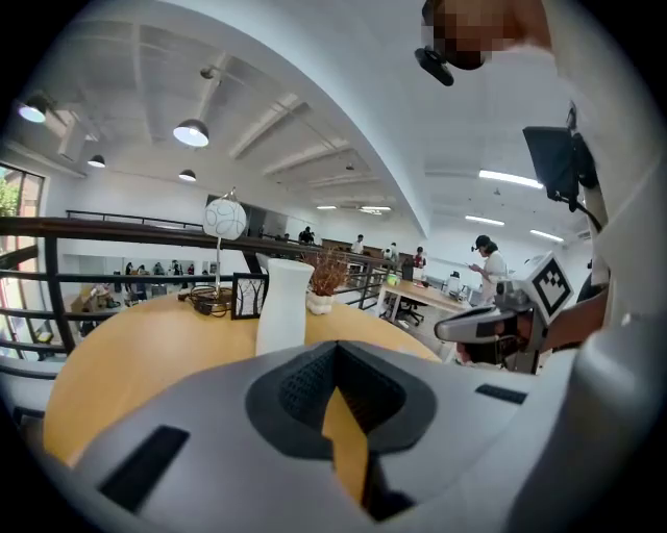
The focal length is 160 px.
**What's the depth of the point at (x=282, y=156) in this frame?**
Approximately 4.03 m

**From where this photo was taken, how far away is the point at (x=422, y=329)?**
Approximately 2.31 m

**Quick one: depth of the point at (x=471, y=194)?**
Approximately 3.21 m

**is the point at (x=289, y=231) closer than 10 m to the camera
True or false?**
True

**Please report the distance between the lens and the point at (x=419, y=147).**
Approximately 2.52 m

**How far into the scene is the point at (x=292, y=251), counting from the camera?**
Approximately 0.98 m

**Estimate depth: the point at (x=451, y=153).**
Approximately 2.35 m

